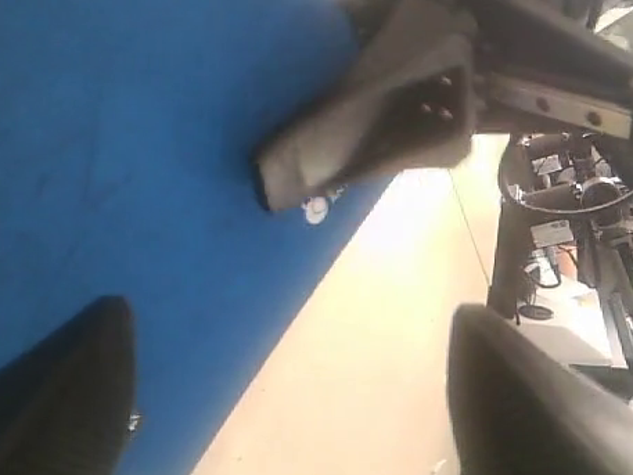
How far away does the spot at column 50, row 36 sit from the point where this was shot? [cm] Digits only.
14.2
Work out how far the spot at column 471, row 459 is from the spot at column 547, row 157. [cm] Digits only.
166.6
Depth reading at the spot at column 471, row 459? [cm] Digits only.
11.4
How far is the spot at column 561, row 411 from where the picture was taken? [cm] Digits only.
8.5
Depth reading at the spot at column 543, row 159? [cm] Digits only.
168.5
